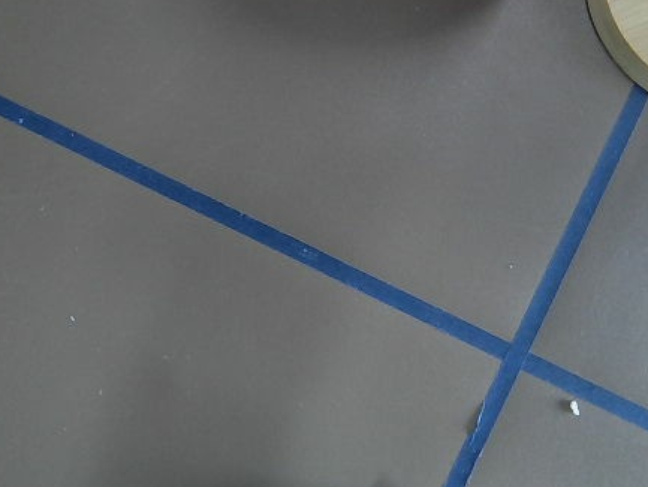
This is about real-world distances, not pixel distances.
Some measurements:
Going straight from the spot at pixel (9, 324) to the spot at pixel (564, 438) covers 0.29 m.
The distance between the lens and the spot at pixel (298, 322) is 0.36 m.
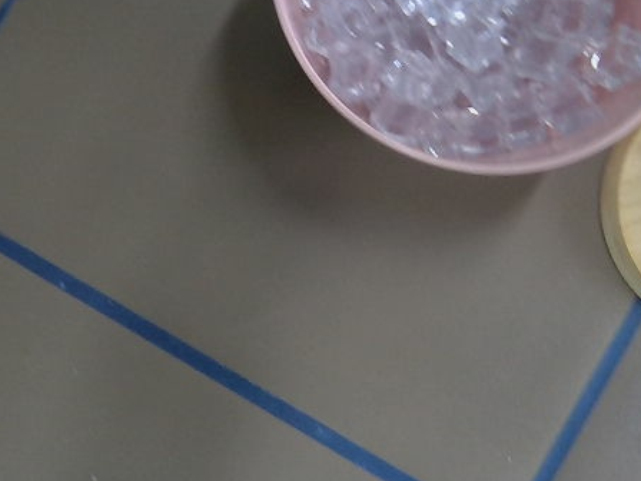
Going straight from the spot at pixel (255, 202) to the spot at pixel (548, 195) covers 0.17 m.
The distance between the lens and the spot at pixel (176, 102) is 0.37 m.
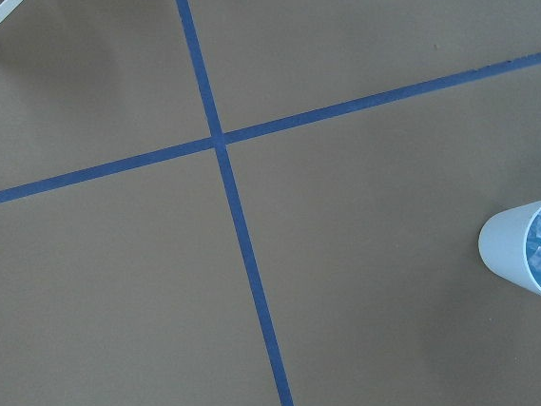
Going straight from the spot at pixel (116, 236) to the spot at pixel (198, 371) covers 0.13 m.
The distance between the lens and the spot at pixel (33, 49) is 0.38 m.
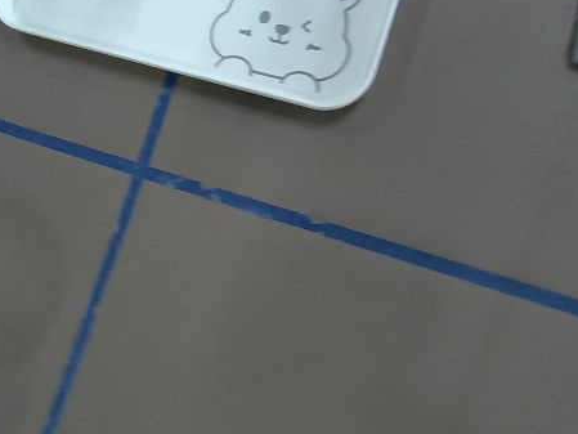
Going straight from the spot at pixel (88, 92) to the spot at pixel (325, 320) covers 0.24 m.
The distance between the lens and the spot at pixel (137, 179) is 0.42 m.
